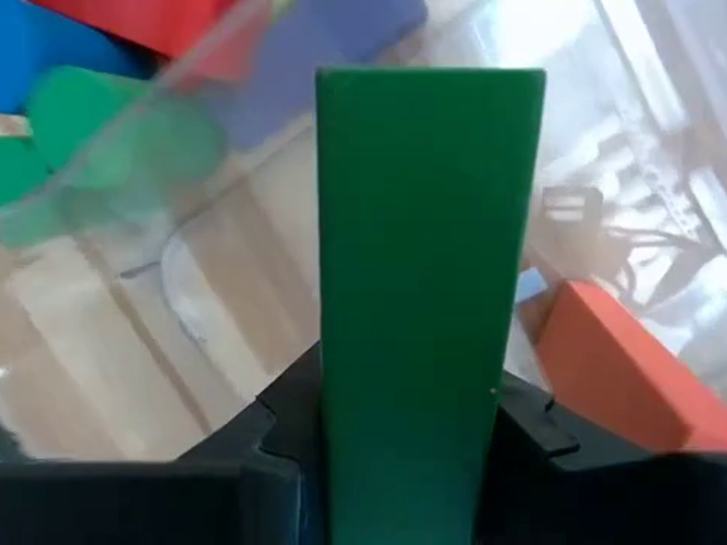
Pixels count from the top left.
What's the depth to the green block at (427,259)? Round it. Say it as you would aloud.
six centimetres
Of the point at (288,271) and the point at (291,32), which one is farther from the camera?
the point at (288,271)
Say the depth of the point at (229,439). Round it. Say it as you would aloud.
six centimetres
Depth-wise, the point at (209,415) or the point at (371,453): which comes first?
the point at (371,453)
